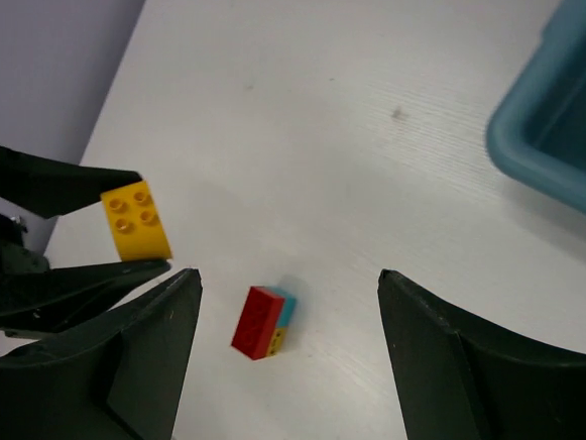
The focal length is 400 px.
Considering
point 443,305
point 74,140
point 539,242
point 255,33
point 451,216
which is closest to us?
point 443,305

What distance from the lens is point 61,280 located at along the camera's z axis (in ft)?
0.710

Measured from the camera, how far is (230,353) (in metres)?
0.440

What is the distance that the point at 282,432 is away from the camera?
39.3 centimetres

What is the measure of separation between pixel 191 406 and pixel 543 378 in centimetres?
47.8

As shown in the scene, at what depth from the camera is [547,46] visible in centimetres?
23.6

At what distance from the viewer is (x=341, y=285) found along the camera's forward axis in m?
0.382

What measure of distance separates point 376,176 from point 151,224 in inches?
8.47

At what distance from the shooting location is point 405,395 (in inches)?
4.48

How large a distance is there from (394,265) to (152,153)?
37.6 centimetres

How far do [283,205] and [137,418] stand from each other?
1.132 feet

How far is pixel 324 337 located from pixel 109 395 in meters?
0.324

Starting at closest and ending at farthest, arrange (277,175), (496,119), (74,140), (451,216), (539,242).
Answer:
(496,119)
(539,242)
(451,216)
(277,175)
(74,140)

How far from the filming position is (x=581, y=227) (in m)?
0.291

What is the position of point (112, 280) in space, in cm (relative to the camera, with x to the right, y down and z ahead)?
(-10.8, 3.6, 23.6)

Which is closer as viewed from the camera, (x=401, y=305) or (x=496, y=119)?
(x=401, y=305)

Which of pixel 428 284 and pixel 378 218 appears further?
pixel 378 218

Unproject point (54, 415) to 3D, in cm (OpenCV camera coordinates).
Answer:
(-3.7, 3.0, 6.0)

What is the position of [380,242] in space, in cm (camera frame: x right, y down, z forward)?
(8.1, 2.1, 36.8)

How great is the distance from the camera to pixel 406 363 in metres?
0.112

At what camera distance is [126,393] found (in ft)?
0.279

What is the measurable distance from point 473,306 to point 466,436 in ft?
0.898
